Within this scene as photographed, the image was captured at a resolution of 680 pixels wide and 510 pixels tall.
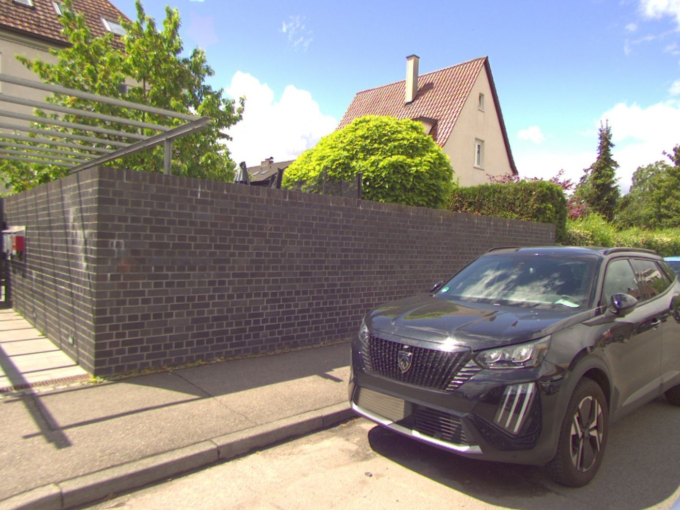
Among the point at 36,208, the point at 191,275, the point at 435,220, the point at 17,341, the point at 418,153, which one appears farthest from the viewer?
the point at 418,153

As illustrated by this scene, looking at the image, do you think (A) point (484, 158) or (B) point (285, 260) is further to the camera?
(A) point (484, 158)

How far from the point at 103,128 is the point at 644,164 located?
9425 cm

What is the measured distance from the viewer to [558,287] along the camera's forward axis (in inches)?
228

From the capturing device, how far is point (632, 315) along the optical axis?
3715 mm

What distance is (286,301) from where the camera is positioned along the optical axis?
20.1 feet

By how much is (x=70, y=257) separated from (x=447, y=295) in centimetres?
413

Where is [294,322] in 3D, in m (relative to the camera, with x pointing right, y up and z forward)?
(-0.59, -0.84, 6.16)

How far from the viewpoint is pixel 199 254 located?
525 cm

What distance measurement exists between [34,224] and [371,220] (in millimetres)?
4909

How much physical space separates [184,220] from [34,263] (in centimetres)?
326

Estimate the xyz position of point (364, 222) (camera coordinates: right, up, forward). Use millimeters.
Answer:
(355, 450, 7051)

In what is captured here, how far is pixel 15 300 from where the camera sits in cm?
784

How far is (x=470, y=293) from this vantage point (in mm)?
4182

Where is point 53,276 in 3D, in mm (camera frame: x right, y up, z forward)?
(-3613, -254, 5871)

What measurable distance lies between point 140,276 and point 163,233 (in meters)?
0.50

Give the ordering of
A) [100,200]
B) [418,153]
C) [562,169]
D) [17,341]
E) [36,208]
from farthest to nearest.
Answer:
[562,169]
[418,153]
[36,208]
[17,341]
[100,200]

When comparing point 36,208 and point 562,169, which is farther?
point 562,169

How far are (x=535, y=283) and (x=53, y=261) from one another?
5.71 metres

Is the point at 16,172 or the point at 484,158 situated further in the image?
the point at 484,158

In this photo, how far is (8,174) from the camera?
10.4 meters

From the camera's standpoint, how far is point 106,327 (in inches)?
179

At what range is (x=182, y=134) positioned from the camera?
5884 mm
